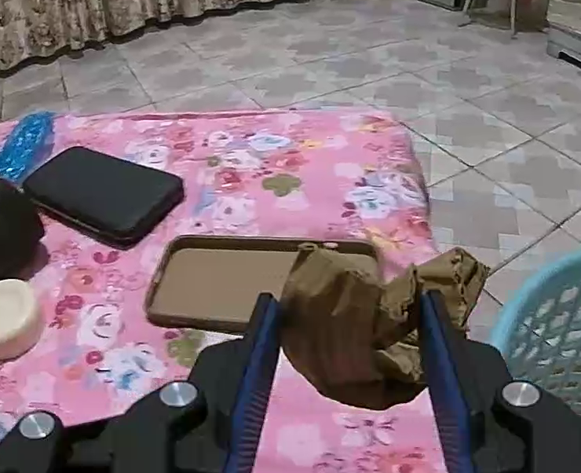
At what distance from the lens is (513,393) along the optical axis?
7.3cm

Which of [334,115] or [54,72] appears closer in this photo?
[334,115]

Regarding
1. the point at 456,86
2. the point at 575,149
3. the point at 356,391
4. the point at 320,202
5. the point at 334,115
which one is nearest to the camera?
the point at 356,391

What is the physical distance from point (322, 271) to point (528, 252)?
0.992 metres

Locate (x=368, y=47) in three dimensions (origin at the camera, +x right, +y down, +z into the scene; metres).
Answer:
(0.330, -0.814, 1.962)

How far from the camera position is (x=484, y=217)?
107.3 centimetres

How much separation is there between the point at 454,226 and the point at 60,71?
1.885 m

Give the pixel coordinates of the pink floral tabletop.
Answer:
(267, 448)

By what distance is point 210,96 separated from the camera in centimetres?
165.1

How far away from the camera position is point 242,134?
46.2cm

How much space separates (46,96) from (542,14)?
2.443m

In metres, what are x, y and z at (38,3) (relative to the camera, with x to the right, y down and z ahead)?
(-1.256, -1.063, 1.915)

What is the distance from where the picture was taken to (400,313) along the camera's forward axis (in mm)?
114

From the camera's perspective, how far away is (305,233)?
34.3 cm

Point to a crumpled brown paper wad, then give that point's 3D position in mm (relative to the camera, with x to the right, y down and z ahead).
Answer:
[369, 330], at (19, 23, 115)

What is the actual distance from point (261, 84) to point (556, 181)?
106.9 centimetres

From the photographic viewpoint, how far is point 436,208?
1106 millimetres

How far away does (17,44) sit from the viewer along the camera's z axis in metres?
1.979

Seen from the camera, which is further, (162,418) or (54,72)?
(54,72)
